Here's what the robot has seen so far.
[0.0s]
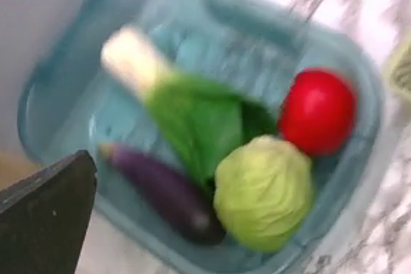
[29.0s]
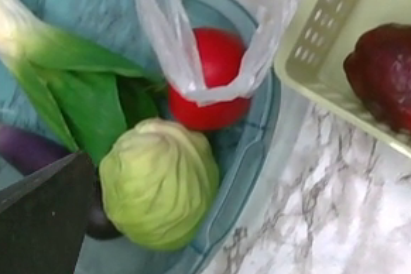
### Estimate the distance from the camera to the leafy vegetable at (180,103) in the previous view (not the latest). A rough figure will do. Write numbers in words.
fifty-four centimetres

